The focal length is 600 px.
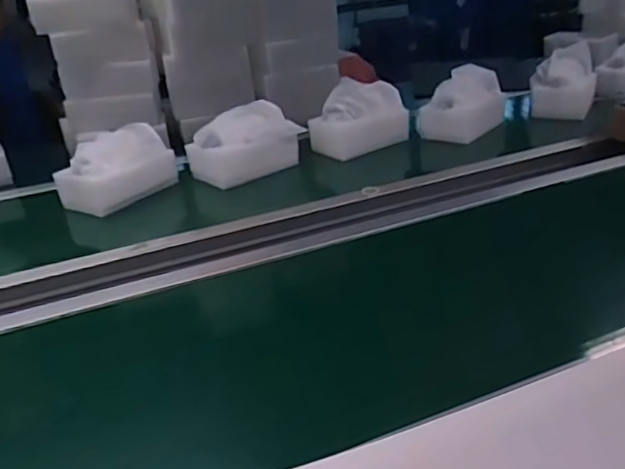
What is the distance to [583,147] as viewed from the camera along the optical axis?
4.214 feet

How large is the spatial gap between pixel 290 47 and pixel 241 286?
751 millimetres

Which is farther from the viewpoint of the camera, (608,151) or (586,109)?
(586,109)

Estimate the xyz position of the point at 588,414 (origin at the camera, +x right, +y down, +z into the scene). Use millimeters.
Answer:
(268, 174, 565)

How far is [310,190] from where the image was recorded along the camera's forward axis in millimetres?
1328

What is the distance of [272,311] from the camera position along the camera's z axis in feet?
6.13

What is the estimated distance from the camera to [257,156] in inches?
48.11

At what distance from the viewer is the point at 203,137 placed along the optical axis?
1.24 metres

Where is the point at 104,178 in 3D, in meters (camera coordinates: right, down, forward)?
(-0.388, -0.104, 1.135)

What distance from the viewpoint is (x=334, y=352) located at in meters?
1.84

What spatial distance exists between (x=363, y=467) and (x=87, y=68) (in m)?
1.18

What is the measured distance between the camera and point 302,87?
150.5 cm

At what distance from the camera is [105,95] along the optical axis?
1405mm

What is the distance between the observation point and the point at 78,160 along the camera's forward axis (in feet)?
3.82

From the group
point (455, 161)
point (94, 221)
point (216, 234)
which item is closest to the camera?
point (216, 234)

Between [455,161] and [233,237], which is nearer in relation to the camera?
[233,237]

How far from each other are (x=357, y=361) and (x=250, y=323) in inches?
14.24

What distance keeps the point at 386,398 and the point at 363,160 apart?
2.713 feet

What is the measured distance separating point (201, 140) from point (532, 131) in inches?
30.03

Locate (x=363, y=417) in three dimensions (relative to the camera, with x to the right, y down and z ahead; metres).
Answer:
(0.161, 0.580, 1.877)

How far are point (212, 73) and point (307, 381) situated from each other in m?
1.01

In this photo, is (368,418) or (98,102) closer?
(98,102)

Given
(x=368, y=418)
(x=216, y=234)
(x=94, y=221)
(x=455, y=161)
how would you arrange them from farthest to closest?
(x=368, y=418) > (x=455, y=161) > (x=94, y=221) > (x=216, y=234)
